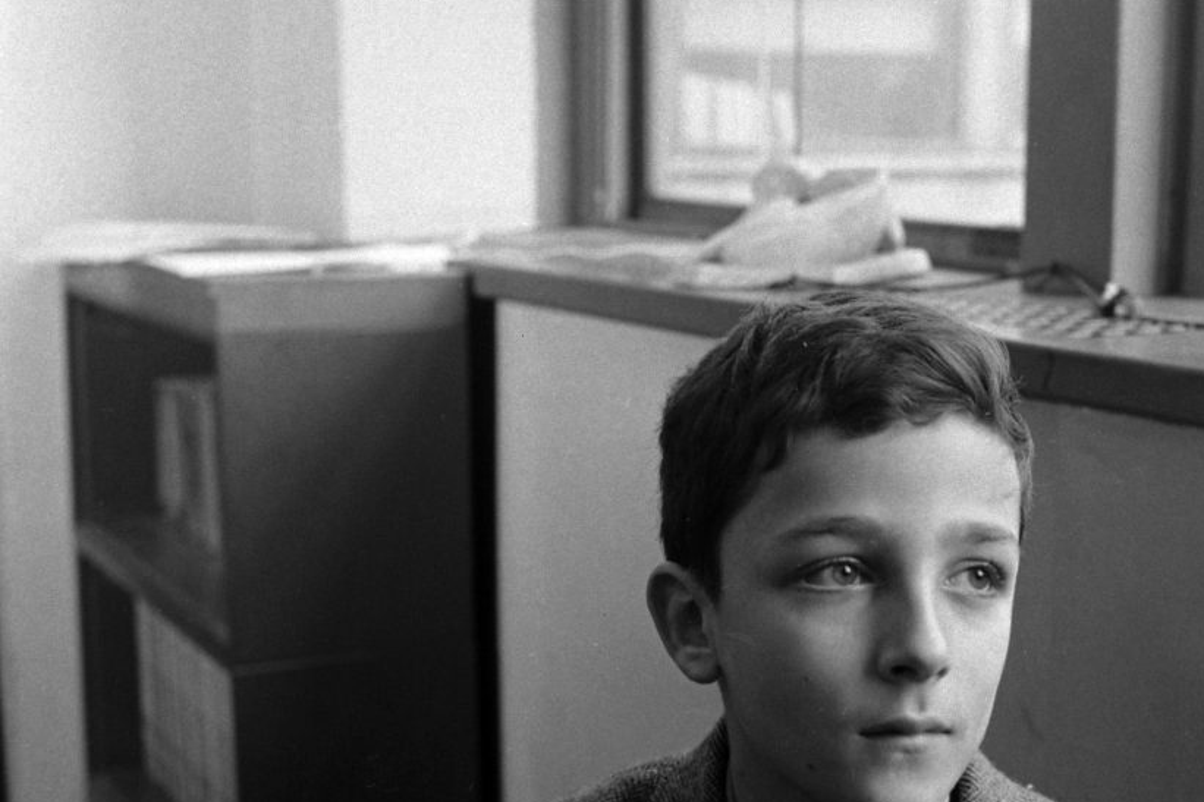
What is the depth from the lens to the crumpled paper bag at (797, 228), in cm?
172.1
